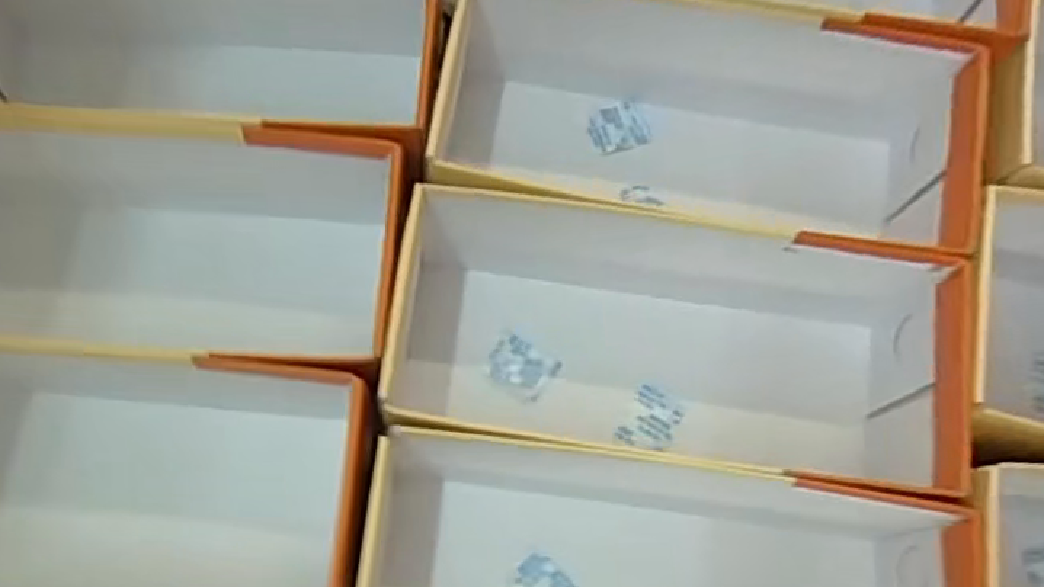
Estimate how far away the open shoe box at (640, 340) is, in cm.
47.4
